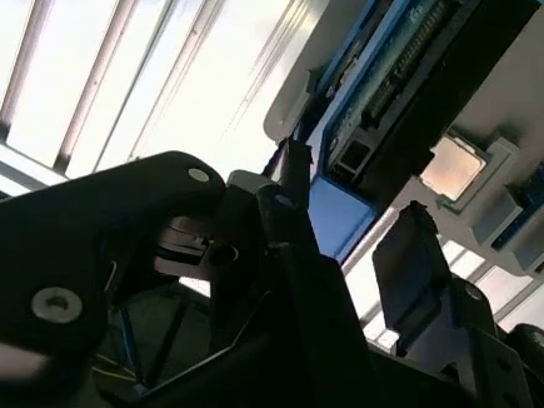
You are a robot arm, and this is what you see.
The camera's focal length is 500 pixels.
Operator: How far away from the viewer does the spot at pixel (482, 328) sit? Reply in plain English.
Robot: Relative to the camera, the spot at pixel (482, 328) sits at a depth of 108 millimeters.
Operator: Which object, the spot at pixel (104, 253) or the spot at pixel (35, 172), has more distance to the camera? Reply in plain English.
Robot: Of the spot at pixel (104, 253) and the spot at pixel (35, 172), the more distant from the viewpoint is the spot at pixel (35, 172).
Operator: Find the distance between the spot at pixel (4, 358) and the spot at pixel (532, 378). Reply in plain English.
Robot: The spot at pixel (4, 358) and the spot at pixel (532, 378) are 103 millimeters apart.
Operator: Range to the spot at pixel (532, 378)? Reply in plain English.
Robot: The estimated depth of the spot at pixel (532, 378) from the camera is 105 millimeters.
Operator: distance from camera to the spot at pixel (50, 361)? Reply in plain English.
Robot: Along the camera's viewing axis, the spot at pixel (50, 361) is 66 millimeters out.
Operator: how far is the spot at pixel (35, 172) from the spot at pixel (482, 328) in real life
Reply in plain English.
Robot: Between the spot at pixel (482, 328) and the spot at pixel (35, 172), the distance is 316 millimeters.
Operator: Looking at this photo, what's the depth of the spot at pixel (70, 391)? Reply in plain English.
Robot: Seen from the camera, the spot at pixel (70, 391) lies at a depth of 71 millimeters.
Operator: Between the spot at pixel (50, 361) and the spot at pixel (104, 253), what's the distance? Reply in plain English.
Robot: The direct distance between the spot at pixel (50, 361) and the spot at pixel (104, 253) works out to 23 millimeters.
